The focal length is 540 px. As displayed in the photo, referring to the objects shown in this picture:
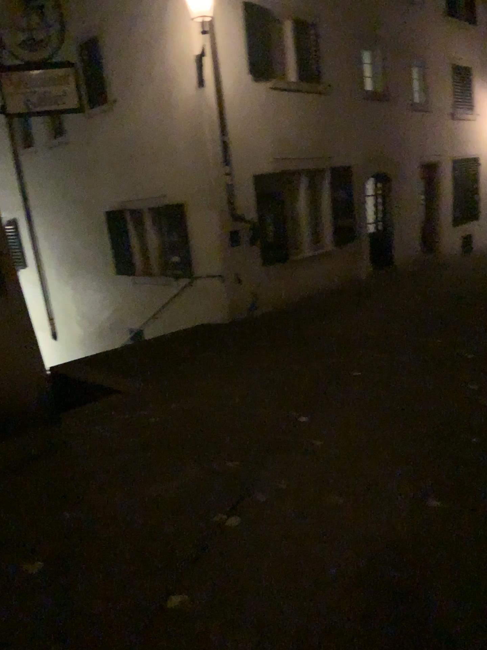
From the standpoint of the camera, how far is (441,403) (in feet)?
15.6

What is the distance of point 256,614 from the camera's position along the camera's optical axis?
2357 millimetres

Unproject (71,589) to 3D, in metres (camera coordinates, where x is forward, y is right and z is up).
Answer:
(2.61, -0.83, -1.31)

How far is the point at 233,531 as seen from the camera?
309 centimetres

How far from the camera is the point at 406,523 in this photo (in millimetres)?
2957

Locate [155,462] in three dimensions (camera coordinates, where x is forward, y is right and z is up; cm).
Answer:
(415, -68, -111)

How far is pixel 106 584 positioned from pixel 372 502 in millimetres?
1584

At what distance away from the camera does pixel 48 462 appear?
422 cm

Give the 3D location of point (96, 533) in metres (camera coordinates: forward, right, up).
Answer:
(3.11, -0.84, -1.24)

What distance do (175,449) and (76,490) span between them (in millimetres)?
921

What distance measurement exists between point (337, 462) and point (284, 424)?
3.13ft

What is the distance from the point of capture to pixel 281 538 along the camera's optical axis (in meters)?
2.96

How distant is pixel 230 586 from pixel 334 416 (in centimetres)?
247

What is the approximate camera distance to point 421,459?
148 inches

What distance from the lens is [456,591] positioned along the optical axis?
234 centimetres

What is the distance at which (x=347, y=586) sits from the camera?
8.07ft
